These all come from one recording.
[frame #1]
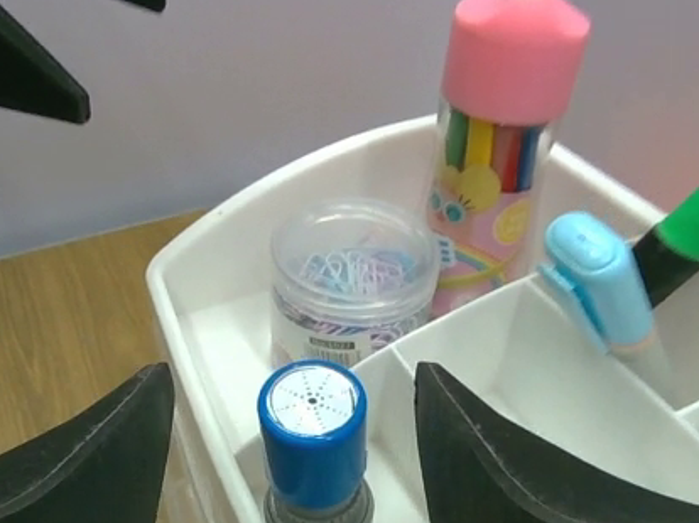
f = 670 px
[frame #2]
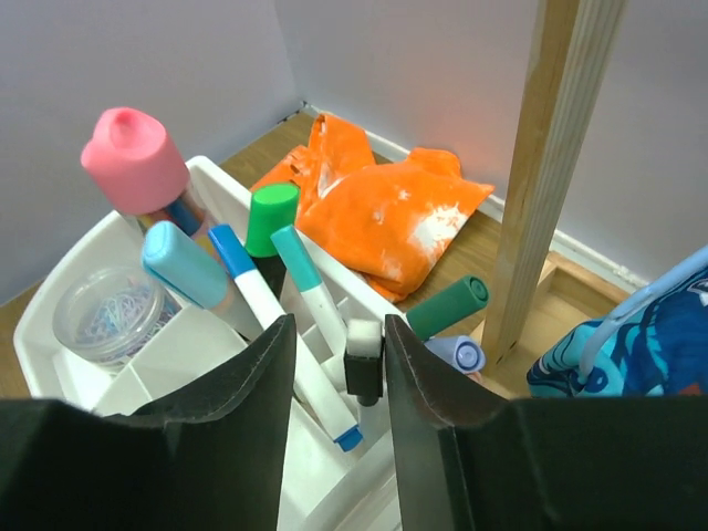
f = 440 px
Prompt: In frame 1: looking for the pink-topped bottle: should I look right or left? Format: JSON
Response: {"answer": "right"}

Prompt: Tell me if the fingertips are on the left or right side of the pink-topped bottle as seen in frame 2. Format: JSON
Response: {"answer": "right"}

